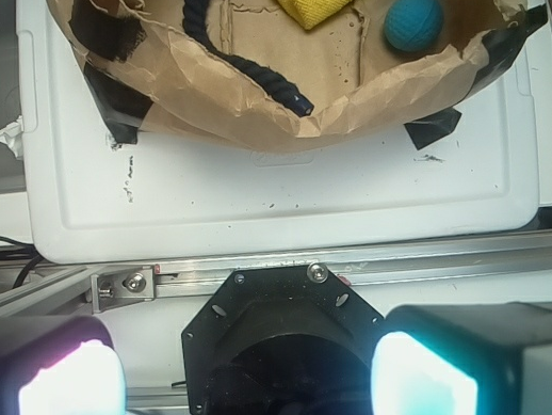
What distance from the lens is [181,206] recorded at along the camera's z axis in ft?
0.985

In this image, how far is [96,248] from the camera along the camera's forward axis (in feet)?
0.969

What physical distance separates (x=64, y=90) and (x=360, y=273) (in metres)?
0.305

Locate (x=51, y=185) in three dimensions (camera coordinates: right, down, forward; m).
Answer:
(-0.200, -0.021, 0.292)

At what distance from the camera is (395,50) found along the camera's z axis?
0.957 ft

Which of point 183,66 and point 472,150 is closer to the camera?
point 183,66

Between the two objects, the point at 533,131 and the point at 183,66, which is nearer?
the point at 183,66

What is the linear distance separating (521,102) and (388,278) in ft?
0.629

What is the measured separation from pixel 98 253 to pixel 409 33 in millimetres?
310

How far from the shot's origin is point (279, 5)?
29.9 centimetres

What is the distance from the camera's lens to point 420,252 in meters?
0.309

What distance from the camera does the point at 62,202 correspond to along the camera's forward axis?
293 mm

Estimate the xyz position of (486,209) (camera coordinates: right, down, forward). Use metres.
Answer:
(0.182, 0.002, 0.314)

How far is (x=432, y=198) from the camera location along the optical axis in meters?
0.311

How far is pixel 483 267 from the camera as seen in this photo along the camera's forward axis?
12.36 inches

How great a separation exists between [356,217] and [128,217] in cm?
19.7
